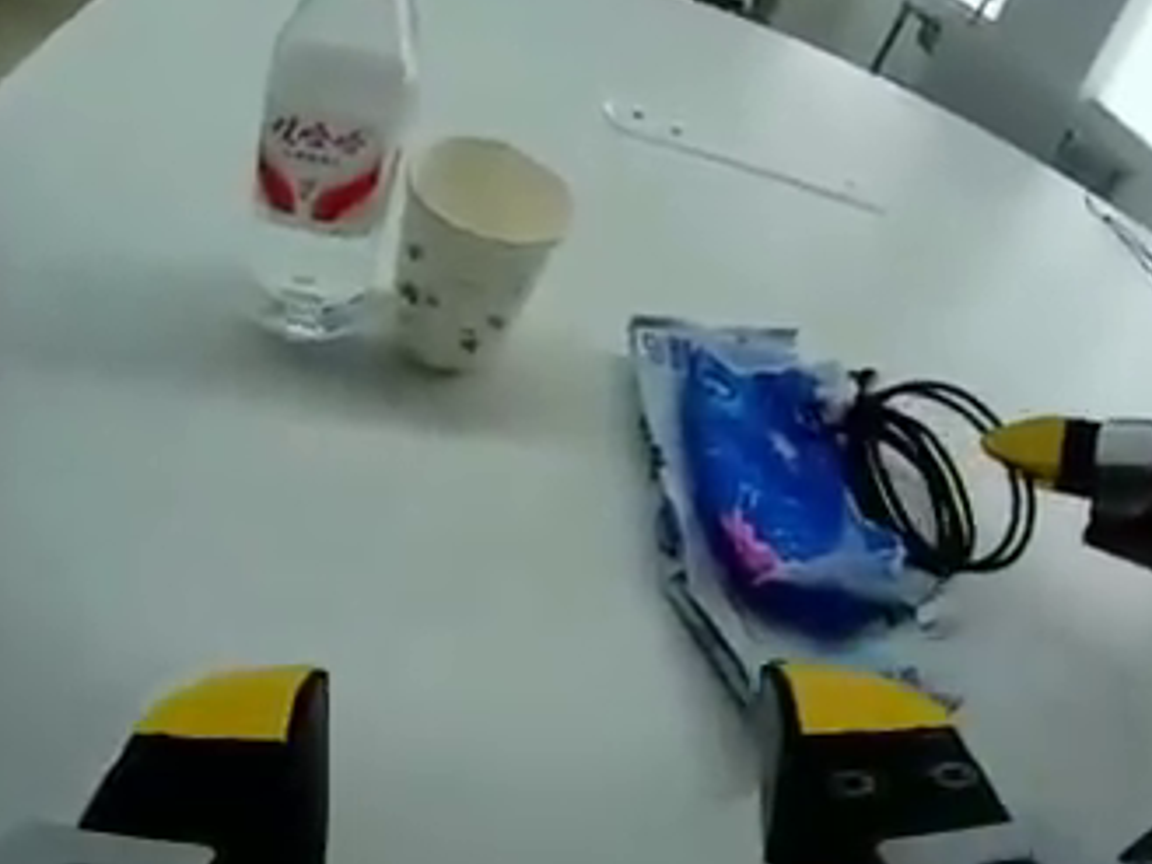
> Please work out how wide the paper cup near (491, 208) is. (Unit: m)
0.056 meters or so.
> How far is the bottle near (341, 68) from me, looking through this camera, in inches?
I'd say 8.7 inches.
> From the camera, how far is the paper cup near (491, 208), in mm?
Roughly 290 millimeters.
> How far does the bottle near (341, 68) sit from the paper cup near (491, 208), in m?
Just about 0.089 meters.
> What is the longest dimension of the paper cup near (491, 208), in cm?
9.6 centimeters or so.
